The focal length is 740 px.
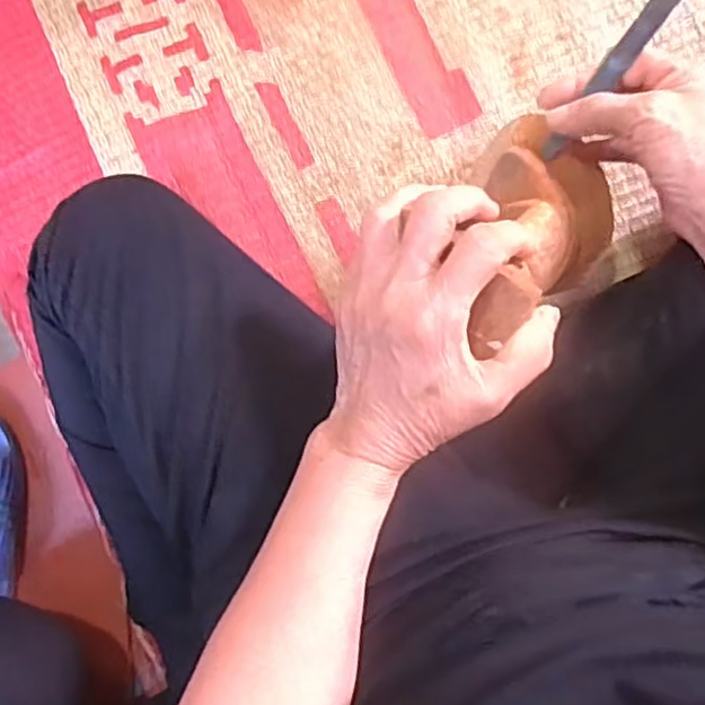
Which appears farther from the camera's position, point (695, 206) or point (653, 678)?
point (695, 206)

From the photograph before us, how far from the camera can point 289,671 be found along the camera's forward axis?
0.348 metres

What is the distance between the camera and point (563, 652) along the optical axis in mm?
325

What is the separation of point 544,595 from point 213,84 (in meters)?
0.421

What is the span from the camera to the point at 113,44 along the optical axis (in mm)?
551

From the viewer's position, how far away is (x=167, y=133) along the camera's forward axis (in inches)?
21.82

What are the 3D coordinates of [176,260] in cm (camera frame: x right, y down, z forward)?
(-10.7, -5.6, 43.9)

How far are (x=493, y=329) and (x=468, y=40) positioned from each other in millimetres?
280

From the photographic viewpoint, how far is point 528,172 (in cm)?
44.9

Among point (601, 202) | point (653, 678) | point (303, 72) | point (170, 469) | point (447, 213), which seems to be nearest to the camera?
point (653, 678)

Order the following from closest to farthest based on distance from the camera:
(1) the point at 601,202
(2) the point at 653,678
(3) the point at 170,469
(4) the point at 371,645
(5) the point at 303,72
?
(2) the point at 653,678
(4) the point at 371,645
(3) the point at 170,469
(1) the point at 601,202
(5) the point at 303,72

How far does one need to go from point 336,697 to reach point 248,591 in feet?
0.210

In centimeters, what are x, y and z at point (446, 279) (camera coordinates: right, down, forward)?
(4.1, -3.4, 34.3)

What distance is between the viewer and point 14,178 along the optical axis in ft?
1.835

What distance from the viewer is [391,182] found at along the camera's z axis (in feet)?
1.812

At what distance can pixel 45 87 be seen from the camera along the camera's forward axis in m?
0.557

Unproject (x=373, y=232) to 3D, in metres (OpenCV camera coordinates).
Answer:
(0.009, -0.059, 0.366)

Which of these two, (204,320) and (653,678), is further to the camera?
(204,320)

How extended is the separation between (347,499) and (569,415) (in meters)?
0.186

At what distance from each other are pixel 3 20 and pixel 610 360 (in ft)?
1.690

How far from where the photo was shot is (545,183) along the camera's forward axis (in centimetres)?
45.0

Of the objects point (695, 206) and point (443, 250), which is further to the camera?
point (695, 206)

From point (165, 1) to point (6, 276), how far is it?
0.247 m
